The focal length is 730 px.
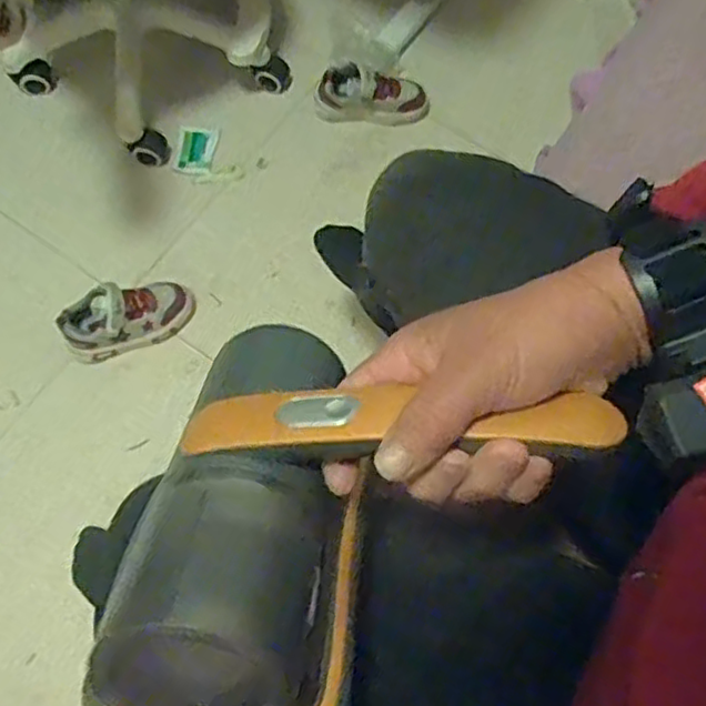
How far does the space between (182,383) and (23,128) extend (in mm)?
630

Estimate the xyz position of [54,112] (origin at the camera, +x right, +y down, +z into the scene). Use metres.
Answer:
(-0.568, -0.458, 1.389)

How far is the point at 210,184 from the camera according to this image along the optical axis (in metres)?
1.322

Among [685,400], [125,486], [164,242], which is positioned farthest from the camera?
[164,242]

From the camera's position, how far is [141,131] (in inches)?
51.44

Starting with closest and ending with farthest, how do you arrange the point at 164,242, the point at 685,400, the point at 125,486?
the point at 685,400
the point at 125,486
the point at 164,242

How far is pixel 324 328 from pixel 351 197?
10.70 inches

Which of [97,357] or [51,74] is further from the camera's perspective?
[51,74]

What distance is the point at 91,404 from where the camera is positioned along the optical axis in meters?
1.147

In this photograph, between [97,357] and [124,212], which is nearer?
[97,357]

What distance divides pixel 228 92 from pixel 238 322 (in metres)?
0.473

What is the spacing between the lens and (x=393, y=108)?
1.370m

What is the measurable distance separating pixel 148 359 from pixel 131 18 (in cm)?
63.0

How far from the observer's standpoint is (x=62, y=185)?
1322 mm

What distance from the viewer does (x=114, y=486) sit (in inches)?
44.14

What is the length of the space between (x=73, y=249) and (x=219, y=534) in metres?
1.105

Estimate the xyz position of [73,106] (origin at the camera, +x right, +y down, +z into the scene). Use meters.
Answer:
(-0.529, -0.468, 1.381)

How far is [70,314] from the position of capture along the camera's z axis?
43.84 inches

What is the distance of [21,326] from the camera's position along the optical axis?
1.204 metres

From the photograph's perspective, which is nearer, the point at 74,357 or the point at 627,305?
the point at 627,305

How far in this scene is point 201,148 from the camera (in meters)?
1.342

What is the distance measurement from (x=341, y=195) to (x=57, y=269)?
518 mm

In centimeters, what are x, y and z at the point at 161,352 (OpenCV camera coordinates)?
(-31.0, -0.1, 117.9)
